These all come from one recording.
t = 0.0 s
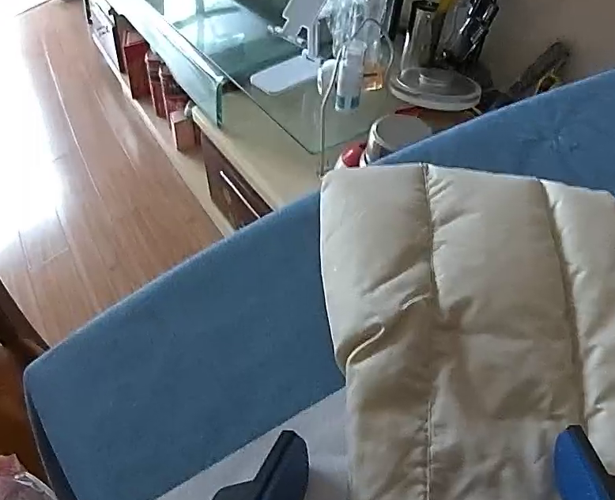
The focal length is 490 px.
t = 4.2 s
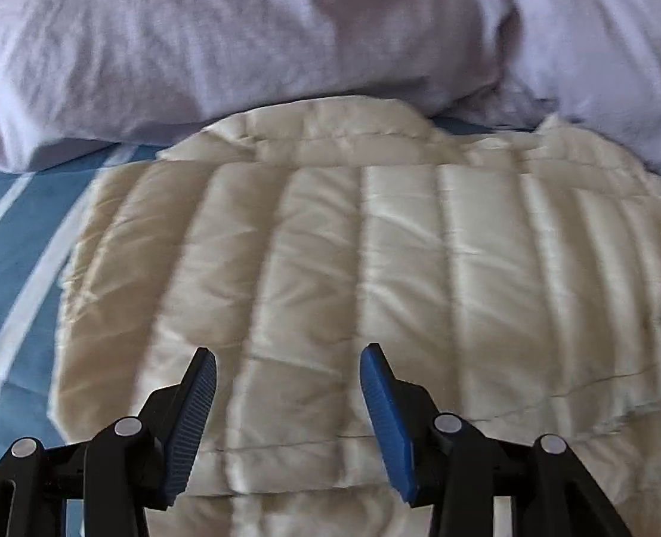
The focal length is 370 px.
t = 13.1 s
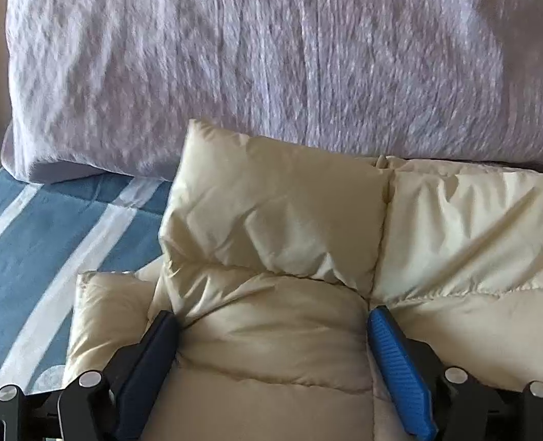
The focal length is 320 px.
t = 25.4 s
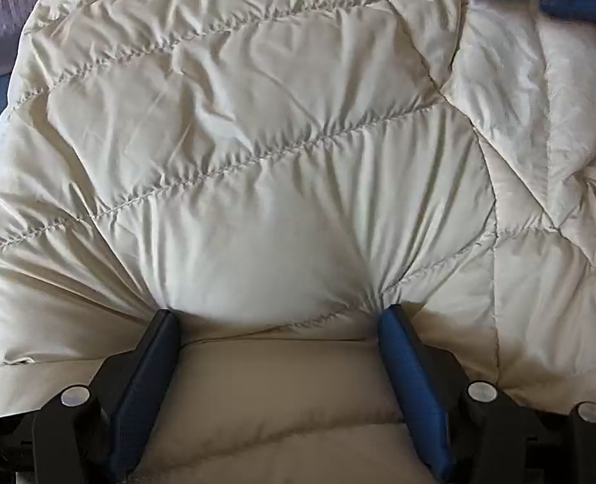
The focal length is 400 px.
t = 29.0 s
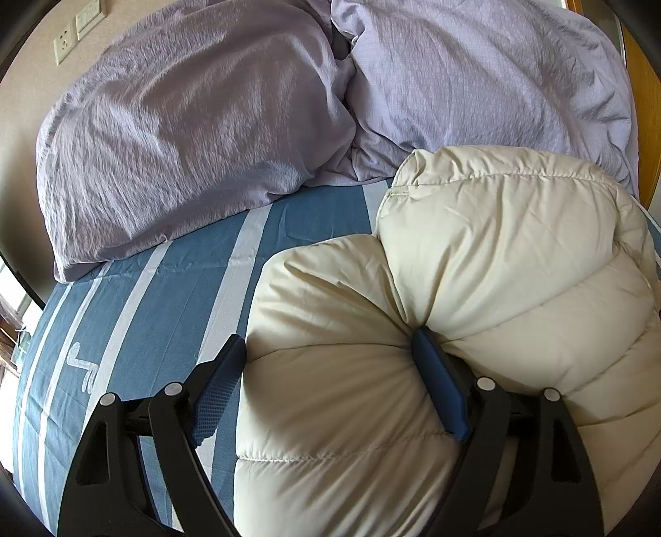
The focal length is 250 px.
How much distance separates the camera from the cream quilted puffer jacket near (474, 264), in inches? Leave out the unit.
3
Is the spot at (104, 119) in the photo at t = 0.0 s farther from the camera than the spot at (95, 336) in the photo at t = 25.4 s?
yes
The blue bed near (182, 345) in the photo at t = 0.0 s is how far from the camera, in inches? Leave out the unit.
6
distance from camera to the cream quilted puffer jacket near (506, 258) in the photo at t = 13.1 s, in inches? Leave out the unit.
4
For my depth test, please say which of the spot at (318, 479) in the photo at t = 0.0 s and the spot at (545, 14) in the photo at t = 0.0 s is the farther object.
spot at (545, 14) in the photo at t = 0.0 s
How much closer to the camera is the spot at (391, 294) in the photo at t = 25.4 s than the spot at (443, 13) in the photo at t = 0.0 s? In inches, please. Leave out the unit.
22
